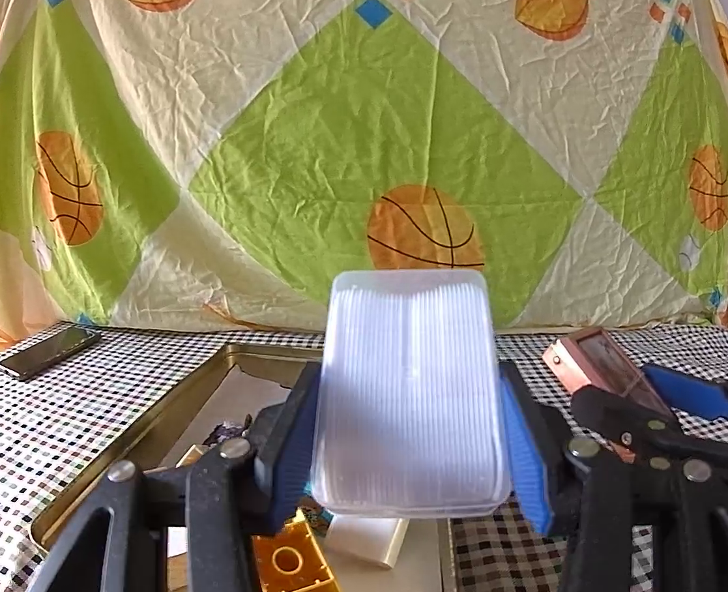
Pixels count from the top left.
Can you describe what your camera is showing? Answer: My gripper is holding a translucent white ribbed box above a metal tray of assorted items on a checkered tablecloth, with a patterned basketball-print cloth hanging behind.
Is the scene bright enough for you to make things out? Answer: Yes, the scene is well lit and most things are easy to make out.
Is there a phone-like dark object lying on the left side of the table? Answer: Yes, there is.
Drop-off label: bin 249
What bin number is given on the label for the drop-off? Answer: Bin 249
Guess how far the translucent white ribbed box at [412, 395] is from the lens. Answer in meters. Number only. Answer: 0.108
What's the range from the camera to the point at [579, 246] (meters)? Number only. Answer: 0.507
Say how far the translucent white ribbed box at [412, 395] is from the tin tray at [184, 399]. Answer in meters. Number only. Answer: 0.249
